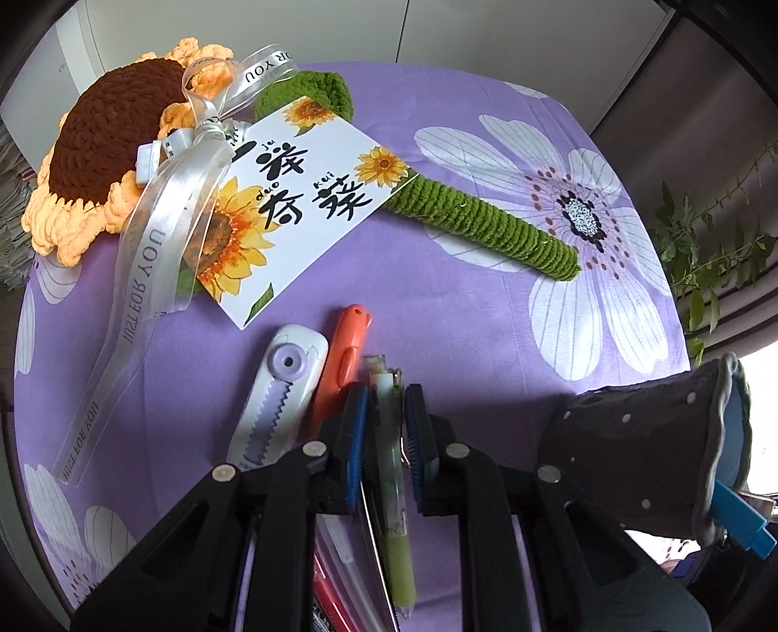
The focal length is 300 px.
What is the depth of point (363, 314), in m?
0.131
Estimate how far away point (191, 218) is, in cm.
9.2
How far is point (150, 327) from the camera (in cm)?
11.0
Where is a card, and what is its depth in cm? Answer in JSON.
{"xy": [302, 199], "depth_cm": 12.2}
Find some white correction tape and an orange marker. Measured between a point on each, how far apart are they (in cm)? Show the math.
White correction tape: pixel (276, 398), depth ≈ 10.8 cm
Orange marker: pixel (343, 350), depth ≈ 12.1 cm
Gap across the image ≈ 3.1 cm
Depth gap = 12.1 - 10.8 = 1.3 cm
Straight-line distance = √(gap across the image² + depth gap²) = √(3.1² + 1.3²) = 3.4 cm
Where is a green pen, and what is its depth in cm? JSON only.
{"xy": [397, 558], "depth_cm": 9.8}
